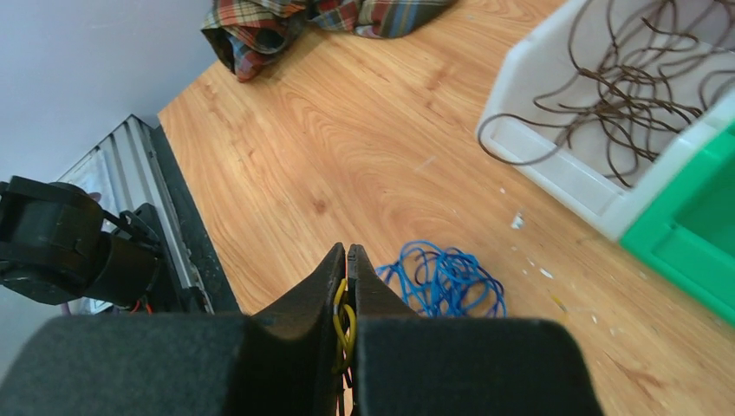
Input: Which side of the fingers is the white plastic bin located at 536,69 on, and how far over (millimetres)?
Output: 123 to the right
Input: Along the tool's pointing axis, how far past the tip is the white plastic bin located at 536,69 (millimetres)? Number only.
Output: 152
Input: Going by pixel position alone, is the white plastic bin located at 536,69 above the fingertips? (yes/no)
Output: Yes.
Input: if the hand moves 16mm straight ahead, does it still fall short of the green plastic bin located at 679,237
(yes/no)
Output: Yes.
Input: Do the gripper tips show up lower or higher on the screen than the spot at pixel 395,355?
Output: Higher.
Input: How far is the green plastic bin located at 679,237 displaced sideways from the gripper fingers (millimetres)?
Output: 169 to the right
